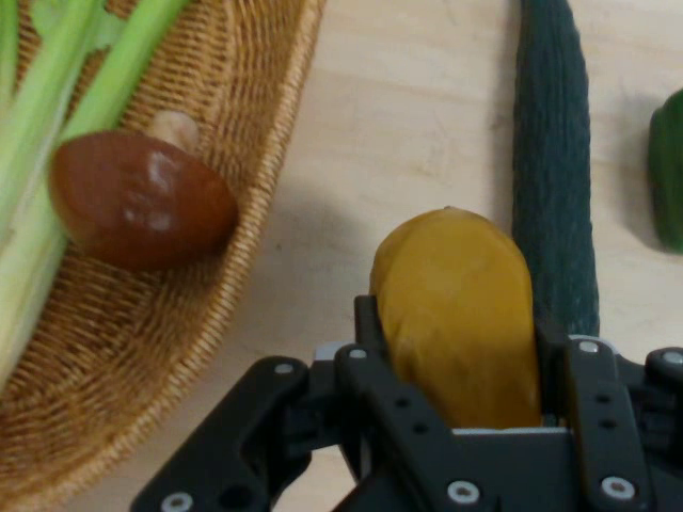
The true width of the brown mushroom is 6 cm.
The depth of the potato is 16 cm.
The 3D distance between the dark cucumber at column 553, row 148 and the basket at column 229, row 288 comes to 17 cm.
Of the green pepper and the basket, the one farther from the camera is the green pepper.
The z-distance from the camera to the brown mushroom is 25 cm.
